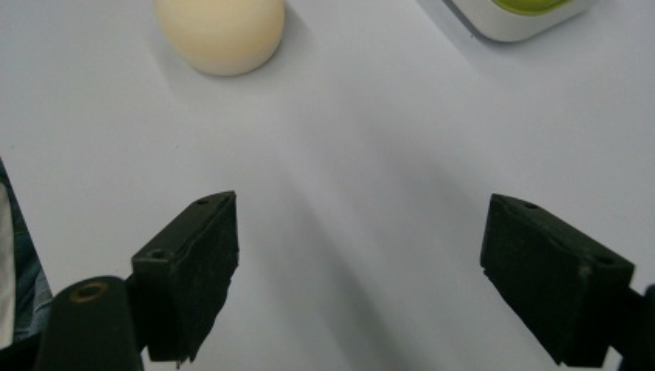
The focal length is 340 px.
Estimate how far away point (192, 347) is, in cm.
6.7
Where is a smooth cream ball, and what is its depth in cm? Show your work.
Location: (224, 33)
Edge pixels: (167, 37), (280, 37)
Apparent span = 280 - 167 = 113 px
True span ≈ 5.6 cm
Depth = focal length × true span / apparent span = 340 × 5.6 / 113 = 16.8 cm
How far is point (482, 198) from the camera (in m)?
0.168
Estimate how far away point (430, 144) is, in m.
0.177
